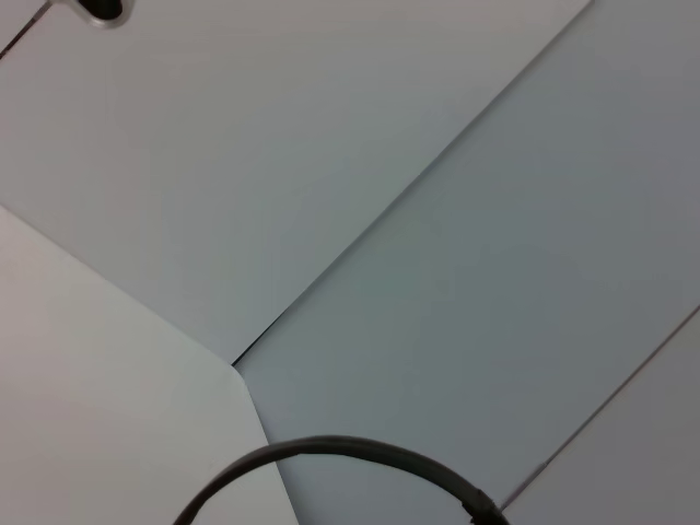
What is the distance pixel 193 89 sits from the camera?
68.0cm

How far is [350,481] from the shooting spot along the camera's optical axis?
0.61m

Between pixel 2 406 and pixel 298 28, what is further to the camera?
pixel 298 28

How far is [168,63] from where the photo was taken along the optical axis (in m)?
0.66

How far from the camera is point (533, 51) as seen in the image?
79.1 cm

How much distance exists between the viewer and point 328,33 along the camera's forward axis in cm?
70.2

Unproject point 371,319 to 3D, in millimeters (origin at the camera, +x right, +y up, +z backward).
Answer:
(15, -61, -716)

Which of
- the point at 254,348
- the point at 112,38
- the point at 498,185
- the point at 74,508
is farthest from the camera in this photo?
the point at 254,348

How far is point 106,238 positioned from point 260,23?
0.28m

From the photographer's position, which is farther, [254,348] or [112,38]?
[254,348]

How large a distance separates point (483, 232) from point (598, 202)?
0.12m

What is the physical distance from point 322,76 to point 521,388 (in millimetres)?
391

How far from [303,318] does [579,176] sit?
354 millimetres

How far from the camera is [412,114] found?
0.77 metres

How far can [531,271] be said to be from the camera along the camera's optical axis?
2.006 feet

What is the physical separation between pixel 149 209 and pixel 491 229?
1.191 ft

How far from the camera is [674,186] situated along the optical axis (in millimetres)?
564

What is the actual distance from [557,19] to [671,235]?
361 mm

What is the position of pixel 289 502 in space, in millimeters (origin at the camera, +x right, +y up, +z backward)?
(-64, -224, -625)

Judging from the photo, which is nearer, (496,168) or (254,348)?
(496,168)

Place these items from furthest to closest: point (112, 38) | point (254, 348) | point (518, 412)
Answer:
point (254, 348)
point (112, 38)
point (518, 412)

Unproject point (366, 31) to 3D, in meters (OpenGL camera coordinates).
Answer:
(0.010, 0.250, -0.715)

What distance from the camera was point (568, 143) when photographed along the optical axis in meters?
0.68
